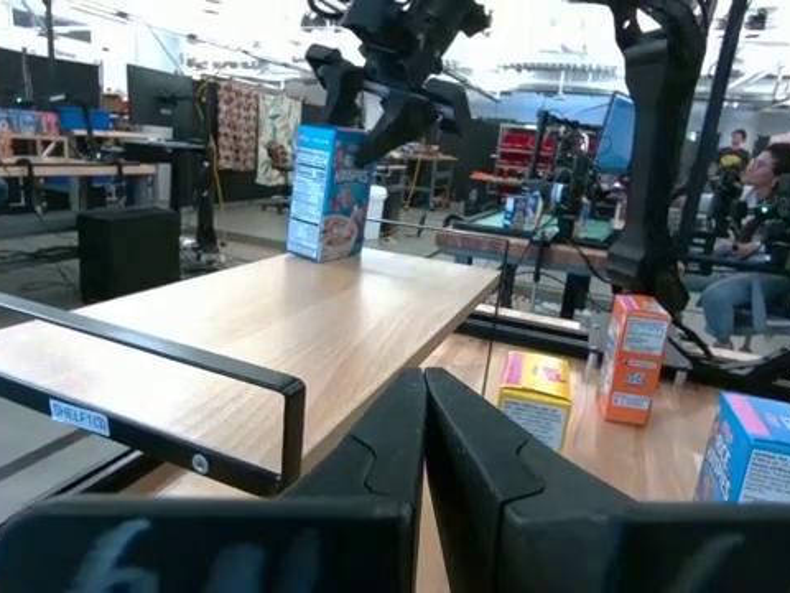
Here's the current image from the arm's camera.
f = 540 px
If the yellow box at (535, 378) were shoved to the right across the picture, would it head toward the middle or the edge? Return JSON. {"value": "the edge"}
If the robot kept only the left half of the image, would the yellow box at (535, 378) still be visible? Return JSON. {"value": "no"}
